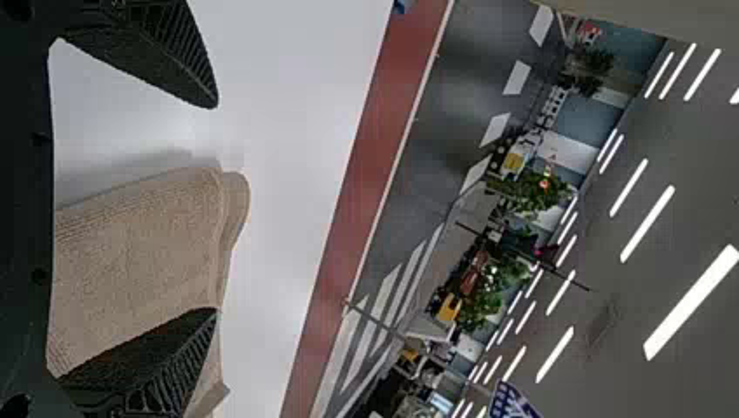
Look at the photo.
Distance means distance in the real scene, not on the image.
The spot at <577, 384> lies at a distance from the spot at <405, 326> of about 11.6ft.
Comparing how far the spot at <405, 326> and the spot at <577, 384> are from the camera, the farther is the spot at <405, 326>.
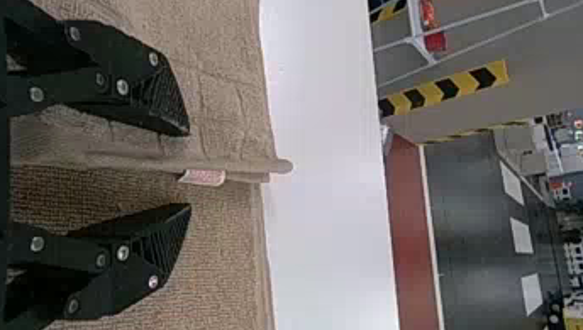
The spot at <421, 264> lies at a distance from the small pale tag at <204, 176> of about 8.5ft.
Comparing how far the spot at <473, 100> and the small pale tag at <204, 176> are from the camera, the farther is the spot at <473, 100>.
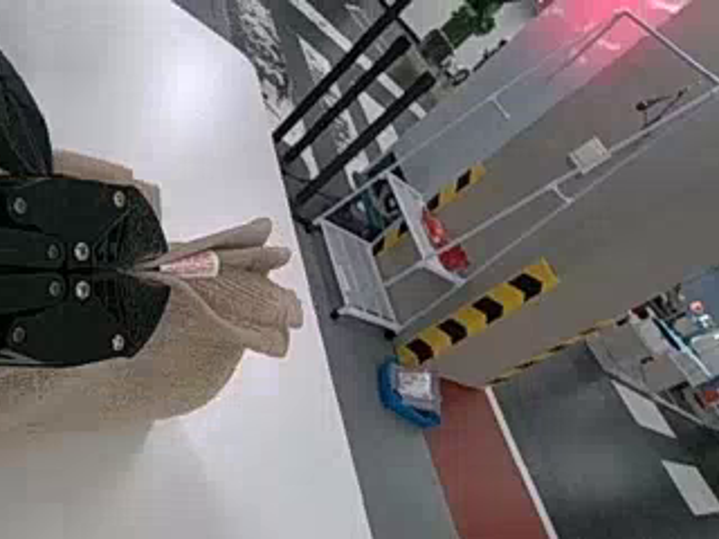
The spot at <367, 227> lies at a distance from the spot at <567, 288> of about 3.7ft.
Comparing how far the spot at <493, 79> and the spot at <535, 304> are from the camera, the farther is the spot at <493, 79>.
